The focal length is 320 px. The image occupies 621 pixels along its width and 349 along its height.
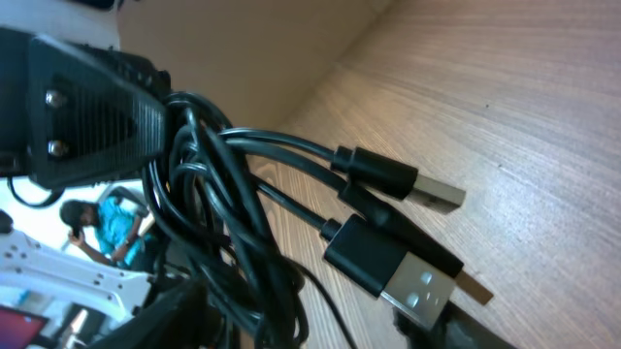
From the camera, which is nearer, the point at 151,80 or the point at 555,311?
the point at 151,80

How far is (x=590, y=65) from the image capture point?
0.33 meters

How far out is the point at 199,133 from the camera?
108 millimetres

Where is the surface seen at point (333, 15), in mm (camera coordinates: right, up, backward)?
(68, 415, -818)

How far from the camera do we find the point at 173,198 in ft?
0.41

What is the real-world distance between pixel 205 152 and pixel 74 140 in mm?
63

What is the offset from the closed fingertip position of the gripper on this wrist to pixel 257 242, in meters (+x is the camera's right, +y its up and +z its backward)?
(-0.016, 0.012, -0.007)

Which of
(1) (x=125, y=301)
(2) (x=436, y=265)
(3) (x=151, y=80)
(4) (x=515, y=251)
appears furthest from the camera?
(1) (x=125, y=301)

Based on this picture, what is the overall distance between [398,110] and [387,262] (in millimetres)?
492

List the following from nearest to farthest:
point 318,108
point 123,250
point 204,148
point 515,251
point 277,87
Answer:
point 204,148 < point 515,251 < point 318,108 < point 277,87 < point 123,250

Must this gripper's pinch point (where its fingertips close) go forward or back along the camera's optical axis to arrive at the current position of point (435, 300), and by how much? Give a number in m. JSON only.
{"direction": "back", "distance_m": 0.019}

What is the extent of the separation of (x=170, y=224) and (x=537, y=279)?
0.29 m

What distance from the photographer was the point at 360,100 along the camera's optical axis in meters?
0.66

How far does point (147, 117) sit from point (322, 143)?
571mm

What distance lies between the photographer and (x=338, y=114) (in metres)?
0.70

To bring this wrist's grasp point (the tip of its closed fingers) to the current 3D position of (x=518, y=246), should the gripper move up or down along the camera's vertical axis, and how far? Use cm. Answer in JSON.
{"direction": "down", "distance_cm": 3.1}

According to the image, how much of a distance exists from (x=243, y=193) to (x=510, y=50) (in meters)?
0.47

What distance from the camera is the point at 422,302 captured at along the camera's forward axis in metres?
0.07

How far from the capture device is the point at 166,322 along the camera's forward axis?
0.06 metres

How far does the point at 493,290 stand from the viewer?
279mm

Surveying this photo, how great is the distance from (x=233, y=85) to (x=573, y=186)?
771mm

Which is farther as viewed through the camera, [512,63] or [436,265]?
[512,63]

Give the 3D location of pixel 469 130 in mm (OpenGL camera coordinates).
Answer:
(207, 55, -400)

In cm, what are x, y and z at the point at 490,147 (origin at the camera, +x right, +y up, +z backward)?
(21.3, 3.0, -36.3)

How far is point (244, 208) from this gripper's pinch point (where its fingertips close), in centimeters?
3.2

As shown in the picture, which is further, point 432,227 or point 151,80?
point 432,227

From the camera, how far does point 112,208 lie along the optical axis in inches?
88.41
